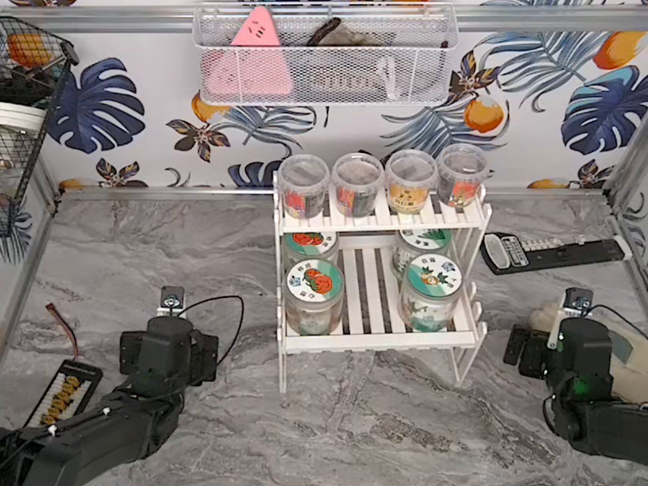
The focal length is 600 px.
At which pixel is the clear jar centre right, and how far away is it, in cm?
(464, 170), 79.8 cm
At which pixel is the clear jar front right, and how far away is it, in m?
(412, 175), 0.794 m
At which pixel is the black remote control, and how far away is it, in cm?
(501, 252), 114.5 cm
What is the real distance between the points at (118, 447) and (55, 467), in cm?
14.3
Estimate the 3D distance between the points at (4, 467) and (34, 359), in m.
0.549
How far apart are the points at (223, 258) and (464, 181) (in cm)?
51.2
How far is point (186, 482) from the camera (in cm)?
87.0
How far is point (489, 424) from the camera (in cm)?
93.1
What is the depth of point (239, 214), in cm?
121.6
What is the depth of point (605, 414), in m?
0.666
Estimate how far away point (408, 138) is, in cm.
117.3
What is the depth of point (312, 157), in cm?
80.3
